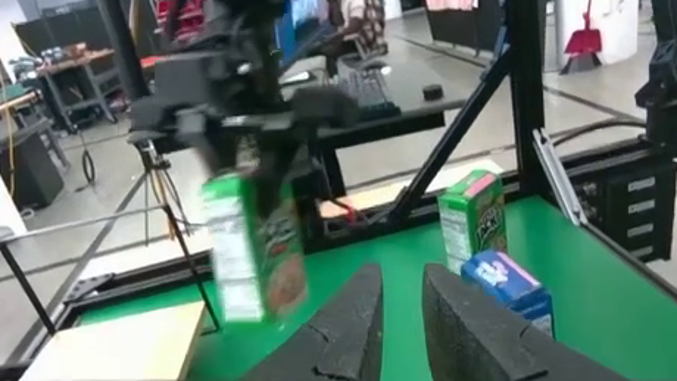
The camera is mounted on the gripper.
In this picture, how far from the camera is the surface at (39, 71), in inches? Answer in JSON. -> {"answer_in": 172.3}
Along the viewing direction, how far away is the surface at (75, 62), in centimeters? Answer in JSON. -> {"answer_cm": 447.3}
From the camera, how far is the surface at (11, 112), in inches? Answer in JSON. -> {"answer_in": 154.7}
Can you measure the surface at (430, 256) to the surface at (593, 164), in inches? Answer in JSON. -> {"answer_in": 13.5}
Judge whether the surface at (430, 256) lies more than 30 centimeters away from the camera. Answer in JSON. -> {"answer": true}
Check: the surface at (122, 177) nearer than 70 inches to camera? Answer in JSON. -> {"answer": false}
